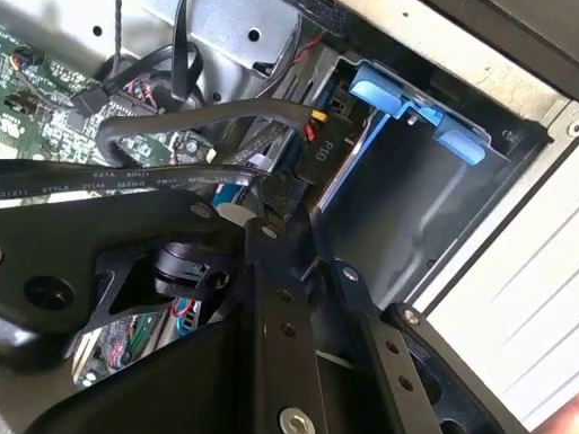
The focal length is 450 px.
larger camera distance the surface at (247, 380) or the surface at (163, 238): surface at (163, 238)
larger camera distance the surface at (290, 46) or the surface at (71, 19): surface at (71, 19)
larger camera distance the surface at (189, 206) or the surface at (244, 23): surface at (244, 23)
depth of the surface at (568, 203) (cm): 33
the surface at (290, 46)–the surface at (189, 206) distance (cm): 11
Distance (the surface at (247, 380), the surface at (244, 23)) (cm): 16
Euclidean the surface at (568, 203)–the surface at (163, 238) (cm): 33
